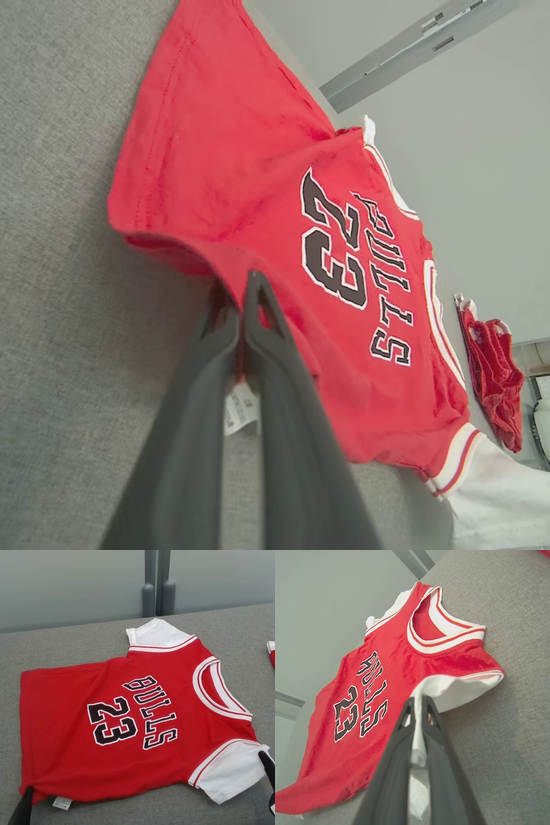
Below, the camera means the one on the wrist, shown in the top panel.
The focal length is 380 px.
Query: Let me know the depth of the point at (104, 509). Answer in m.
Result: 0.125 m
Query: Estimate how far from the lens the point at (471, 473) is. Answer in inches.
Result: 12.2 in
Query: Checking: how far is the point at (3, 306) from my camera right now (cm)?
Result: 11.0 cm
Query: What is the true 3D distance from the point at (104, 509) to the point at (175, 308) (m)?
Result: 0.079 m
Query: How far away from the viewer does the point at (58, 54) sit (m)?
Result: 0.142 m
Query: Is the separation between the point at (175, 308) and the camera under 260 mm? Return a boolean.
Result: true
